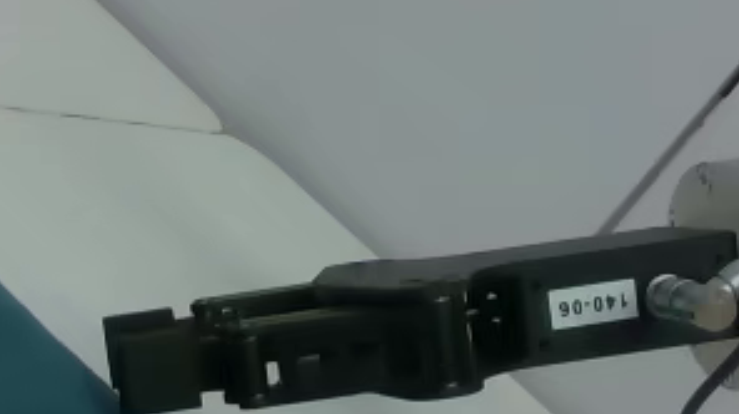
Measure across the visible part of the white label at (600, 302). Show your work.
Physical size ≈ 2.3 cm
Endpoints: (549, 311), (635, 297)
Size in pixels = √((635 − 549)² + (311 − 297)²) = 87 px
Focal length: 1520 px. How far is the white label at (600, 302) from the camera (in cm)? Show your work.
Depth = focal length × physical size / size in pixels = 1520 × 2.3 / 87 = 40.2 cm
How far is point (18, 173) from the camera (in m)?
0.59
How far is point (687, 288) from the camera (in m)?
0.40
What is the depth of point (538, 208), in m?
0.78
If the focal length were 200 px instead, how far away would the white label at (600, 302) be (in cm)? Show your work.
Depth = focal length × physical size / size in pixels = 200 × 2.3 / 87 = 5.3 cm
